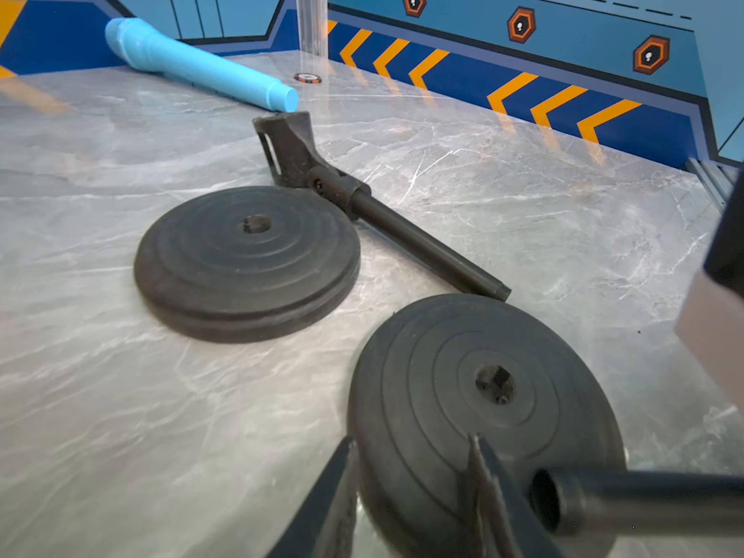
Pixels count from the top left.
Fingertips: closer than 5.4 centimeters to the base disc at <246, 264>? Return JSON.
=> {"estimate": false}
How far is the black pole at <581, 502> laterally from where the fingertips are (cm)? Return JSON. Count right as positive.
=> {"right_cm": 4.6}
